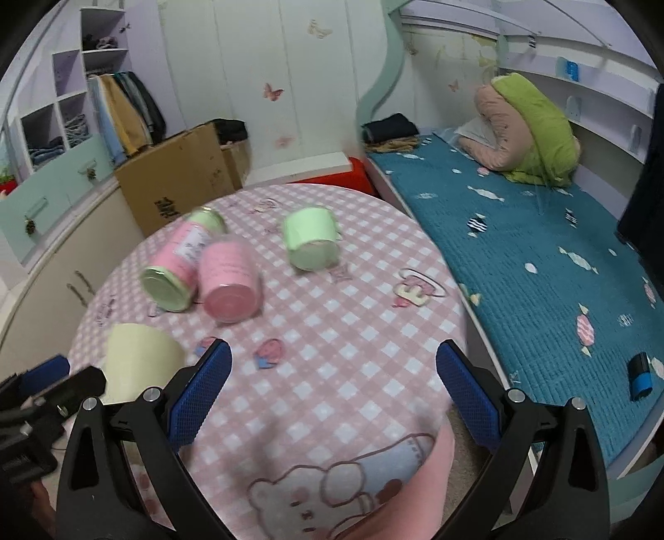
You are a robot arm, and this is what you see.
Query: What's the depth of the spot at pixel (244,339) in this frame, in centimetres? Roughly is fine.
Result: 23 cm.
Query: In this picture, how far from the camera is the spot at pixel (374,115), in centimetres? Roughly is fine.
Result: 143 cm.
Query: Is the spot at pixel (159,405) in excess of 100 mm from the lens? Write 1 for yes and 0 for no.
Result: 0
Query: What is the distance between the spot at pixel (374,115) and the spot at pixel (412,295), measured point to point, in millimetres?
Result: 1586 mm.
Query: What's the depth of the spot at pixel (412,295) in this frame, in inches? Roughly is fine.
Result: 9 in.
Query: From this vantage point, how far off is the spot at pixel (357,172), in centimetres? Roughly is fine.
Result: 141 cm.
